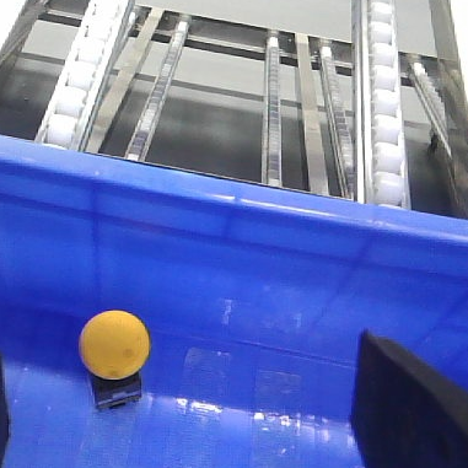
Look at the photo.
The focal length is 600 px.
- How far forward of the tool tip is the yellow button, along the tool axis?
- 7.5 inches
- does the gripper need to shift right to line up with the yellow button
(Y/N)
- N
